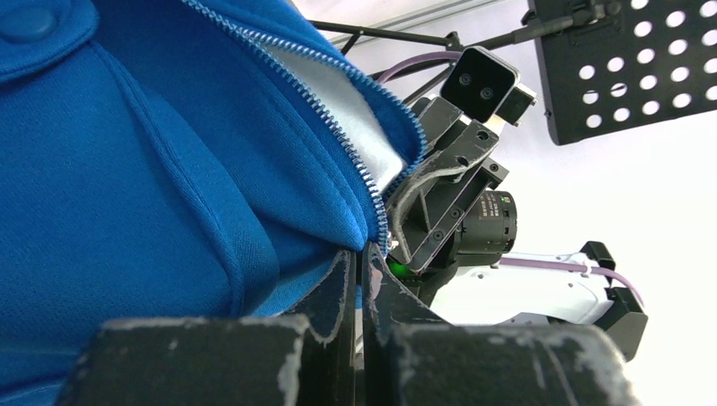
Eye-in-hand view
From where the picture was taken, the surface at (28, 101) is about 124 millimeters away.
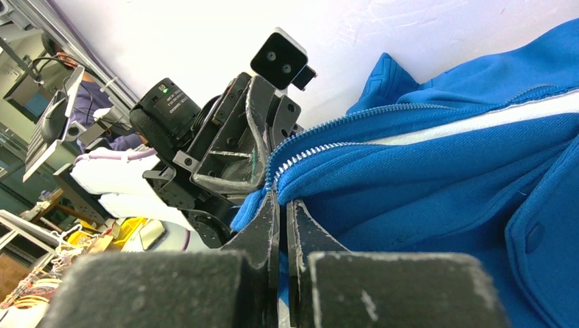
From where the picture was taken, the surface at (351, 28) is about 547 millimeters away.
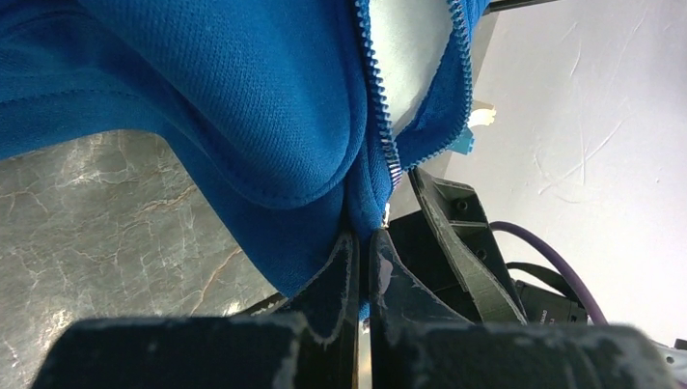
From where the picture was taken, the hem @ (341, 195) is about 128 millimeters away.
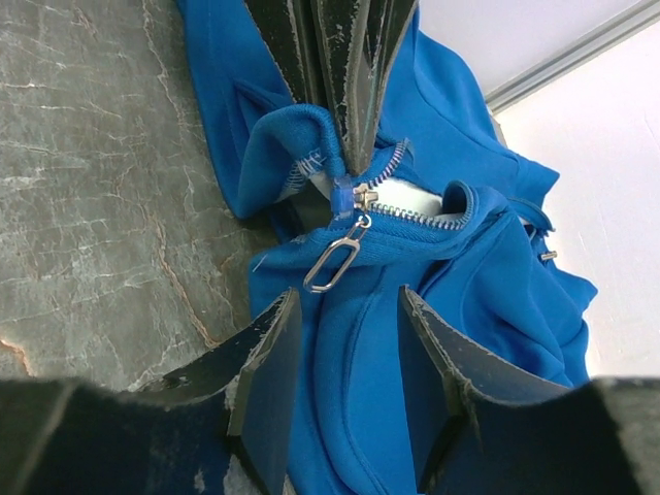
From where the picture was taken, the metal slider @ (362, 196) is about 151 millimeters away.
